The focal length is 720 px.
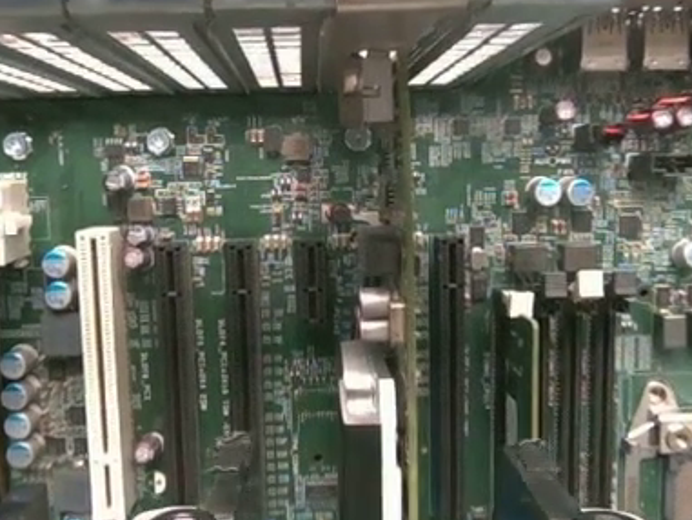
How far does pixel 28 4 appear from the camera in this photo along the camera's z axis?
0.100 metres

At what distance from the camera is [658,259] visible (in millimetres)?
222

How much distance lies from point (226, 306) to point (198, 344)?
1.5 cm

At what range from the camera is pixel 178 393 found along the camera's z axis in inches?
8.51

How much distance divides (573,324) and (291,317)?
0.086 meters

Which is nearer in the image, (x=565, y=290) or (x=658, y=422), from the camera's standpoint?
(x=565, y=290)

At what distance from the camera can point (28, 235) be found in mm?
208

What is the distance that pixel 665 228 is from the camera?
0.221 metres

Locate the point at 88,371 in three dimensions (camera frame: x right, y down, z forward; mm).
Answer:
(-74, 32, 204)

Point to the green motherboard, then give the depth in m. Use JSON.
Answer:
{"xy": [665, 162], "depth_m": 0.211}

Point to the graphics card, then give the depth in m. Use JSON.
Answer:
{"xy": [373, 400], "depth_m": 0.155}

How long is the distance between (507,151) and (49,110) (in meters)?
0.137

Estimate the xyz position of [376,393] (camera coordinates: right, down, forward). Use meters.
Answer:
(0.007, 0.029, 0.154)

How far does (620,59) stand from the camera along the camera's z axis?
199mm

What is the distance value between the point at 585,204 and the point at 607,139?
2.1 cm

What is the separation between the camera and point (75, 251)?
0.694 feet

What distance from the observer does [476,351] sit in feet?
0.729
